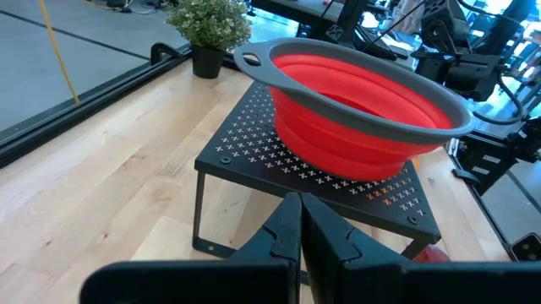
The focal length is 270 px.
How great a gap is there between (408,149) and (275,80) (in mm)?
111

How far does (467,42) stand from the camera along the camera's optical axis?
494 millimetres

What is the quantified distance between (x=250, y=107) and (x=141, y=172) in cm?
18.8

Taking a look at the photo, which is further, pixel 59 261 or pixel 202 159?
pixel 59 261

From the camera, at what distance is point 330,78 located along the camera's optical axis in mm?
340

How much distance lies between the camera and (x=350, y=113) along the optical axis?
0.179 metres

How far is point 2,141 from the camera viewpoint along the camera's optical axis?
35.0 cm

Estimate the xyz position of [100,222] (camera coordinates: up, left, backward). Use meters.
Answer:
(-0.078, 0.197, -0.310)

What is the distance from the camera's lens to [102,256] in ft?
0.921

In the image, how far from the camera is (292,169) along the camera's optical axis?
0.819 feet

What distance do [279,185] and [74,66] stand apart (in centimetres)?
284.7

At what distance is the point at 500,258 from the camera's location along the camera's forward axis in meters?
0.417

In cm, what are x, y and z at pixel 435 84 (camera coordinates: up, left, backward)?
(7.5, -17.4, -29.0)

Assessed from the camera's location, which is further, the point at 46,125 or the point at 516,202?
the point at 516,202

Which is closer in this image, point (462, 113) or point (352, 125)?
point (352, 125)

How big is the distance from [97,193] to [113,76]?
2451mm

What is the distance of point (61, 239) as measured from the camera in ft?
0.930

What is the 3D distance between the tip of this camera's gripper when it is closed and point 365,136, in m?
0.107

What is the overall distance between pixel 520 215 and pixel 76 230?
2.855 m

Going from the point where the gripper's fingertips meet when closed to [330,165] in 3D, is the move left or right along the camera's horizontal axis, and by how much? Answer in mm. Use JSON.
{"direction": "right", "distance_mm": 40}

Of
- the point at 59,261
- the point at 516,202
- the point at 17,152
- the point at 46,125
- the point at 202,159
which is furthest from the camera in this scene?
the point at 516,202

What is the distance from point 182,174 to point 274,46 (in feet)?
0.758

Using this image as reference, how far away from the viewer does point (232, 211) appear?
0.369 meters

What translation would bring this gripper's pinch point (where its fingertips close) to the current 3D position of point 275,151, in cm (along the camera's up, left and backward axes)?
(2.2, 0.7, -15.6)

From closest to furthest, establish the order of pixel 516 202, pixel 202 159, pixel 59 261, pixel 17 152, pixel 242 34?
1. pixel 202 159
2. pixel 59 261
3. pixel 17 152
4. pixel 242 34
5. pixel 516 202

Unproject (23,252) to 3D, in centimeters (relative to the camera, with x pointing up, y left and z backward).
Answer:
(-9.5, 24.4, -26.5)

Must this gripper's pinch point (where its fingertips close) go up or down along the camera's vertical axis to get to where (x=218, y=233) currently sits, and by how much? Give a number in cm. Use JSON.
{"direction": "down", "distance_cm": 7.8}
